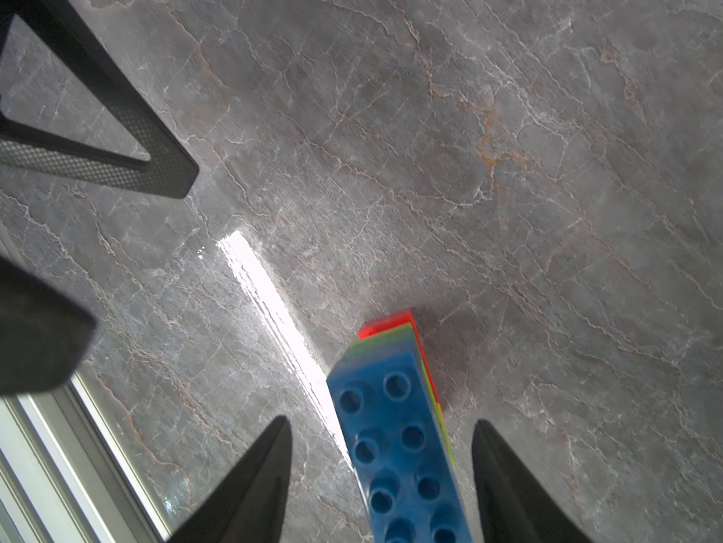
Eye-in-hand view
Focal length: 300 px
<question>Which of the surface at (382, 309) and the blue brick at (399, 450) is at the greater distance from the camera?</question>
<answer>It's the surface at (382, 309).</answer>
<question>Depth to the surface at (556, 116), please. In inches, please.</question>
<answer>6.7 in from the camera.</answer>
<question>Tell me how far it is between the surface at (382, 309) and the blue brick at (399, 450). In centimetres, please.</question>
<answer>That's roughly 9.4 cm.</answer>
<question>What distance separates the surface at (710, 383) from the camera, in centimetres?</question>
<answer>About 16.6 cm.</answer>
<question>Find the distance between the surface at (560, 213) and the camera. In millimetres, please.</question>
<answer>Somewhere near 173 mm.</answer>
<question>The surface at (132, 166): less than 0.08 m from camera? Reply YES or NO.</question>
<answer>NO</answer>
